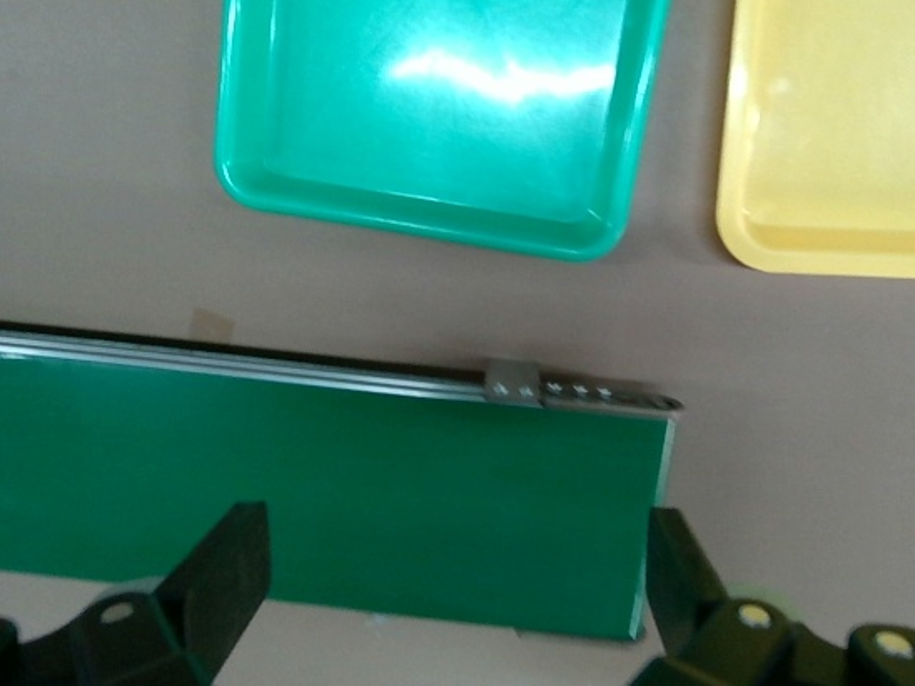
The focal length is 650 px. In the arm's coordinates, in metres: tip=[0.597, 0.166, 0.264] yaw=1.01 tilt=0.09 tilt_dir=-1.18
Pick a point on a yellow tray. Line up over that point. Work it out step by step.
Yellow tray: pixel (882, 110)
Where the gripper would land: (507, 301)
Offset right in the image ≈ 0.229 m
Offset up in the image ≈ 0.119 m
Image right, in the arm's axes = (cos(yaw), sin(yaw)) = (cos(1.01), sin(1.01)) = (0.532, 0.847)
Image up, in the arm's axes = (-sin(yaw), cos(yaw)) = (-0.847, 0.532)
Move = offset right × image right + offset up × image up = 0.229 × (0.532, 0.847) + 0.119 × (-0.847, 0.532) = (0.021, 0.257) m
Goal = tip + move = (0.597, 0.166) + (0.021, 0.257) = (0.618, 0.423) m
Distance to move = √(0.021² + 0.257²) = 0.258 m
Lined up to begin with (within 0.02 m)? 0.258 ≥ 0.02, so no
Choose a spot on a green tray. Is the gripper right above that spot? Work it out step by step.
Green tray: pixel (441, 47)
Where the gripper would land: (507, 301)
Offset right in the image ≈ -0.039 m
Offset up in the image ≈ 0.160 m
Image right, in the arm's axes = (cos(yaw), sin(yaw)) = (cos(1.01), sin(1.01)) = (0.532, 0.847)
Image up, in the arm's axes = (-sin(yaw), cos(yaw)) = (-0.847, 0.532)
Move = offset right × image right + offset up × image up = -0.039 × (0.532, 0.847) + 0.160 × (-0.847, 0.532) = (-0.156, 0.052) m
Goal = tip + move = (0.597, 0.166) + (-0.156, 0.052) = (0.441, 0.218) m
Distance to move = √((-0.156)² + 0.052²) = 0.164 m
Lined up (within 0.02 m)? 0.164 ≥ 0.02, so no
